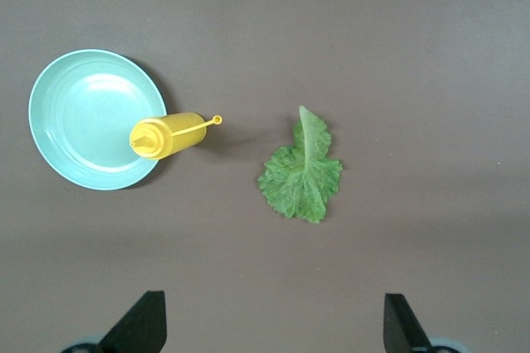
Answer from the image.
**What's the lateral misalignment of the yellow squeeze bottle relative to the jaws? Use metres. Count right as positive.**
-0.142

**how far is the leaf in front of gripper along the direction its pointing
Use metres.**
0.387

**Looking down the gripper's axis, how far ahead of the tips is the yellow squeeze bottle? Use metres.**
0.246

